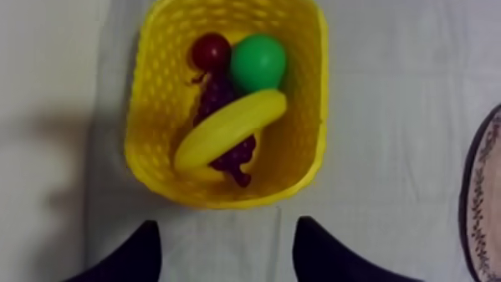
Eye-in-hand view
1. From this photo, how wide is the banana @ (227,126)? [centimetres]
3.8 centimetres.
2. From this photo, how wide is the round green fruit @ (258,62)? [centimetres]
6.1 centimetres.
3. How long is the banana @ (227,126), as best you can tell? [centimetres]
13.2 centimetres.
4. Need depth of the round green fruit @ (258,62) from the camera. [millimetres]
329 millimetres.
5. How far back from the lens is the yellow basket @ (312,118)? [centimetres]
29.4 centimetres.
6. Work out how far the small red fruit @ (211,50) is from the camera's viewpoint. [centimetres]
35.0 centimetres.
